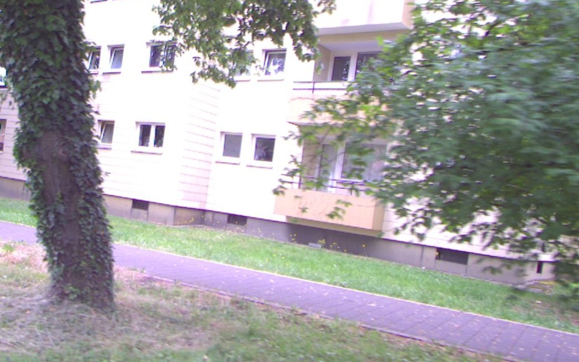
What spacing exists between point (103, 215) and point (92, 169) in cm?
52

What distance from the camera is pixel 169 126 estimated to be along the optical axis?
63.5ft

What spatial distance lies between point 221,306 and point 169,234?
9246 mm

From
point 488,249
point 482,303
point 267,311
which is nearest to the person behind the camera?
point 488,249

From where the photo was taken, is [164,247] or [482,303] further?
[164,247]

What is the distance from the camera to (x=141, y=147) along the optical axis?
20217 mm

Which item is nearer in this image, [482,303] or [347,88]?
[347,88]

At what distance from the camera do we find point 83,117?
4.97 meters

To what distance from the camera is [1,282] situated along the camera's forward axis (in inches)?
247

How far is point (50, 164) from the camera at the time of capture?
16.0 feet

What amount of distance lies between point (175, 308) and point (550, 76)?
4.58m

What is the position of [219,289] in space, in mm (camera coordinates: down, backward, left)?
(1393, -7930, 946)

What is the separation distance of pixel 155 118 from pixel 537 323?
13787 mm

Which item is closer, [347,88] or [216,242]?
[347,88]

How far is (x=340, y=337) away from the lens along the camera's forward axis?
647cm

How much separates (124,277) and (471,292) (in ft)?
21.4

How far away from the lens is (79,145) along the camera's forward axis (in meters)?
4.89

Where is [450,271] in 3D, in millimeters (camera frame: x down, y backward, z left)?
(2224, -16093, -3964)

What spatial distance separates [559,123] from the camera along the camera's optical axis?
3.13 m

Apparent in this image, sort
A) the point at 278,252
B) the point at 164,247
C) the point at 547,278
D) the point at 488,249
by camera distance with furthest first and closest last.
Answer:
the point at 547,278, the point at 278,252, the point at 164,247, the point at 488,249

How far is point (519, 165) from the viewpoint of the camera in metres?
3.22

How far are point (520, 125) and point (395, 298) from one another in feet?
24.2

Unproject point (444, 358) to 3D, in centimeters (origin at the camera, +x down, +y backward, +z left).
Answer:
(167, -615, -148)
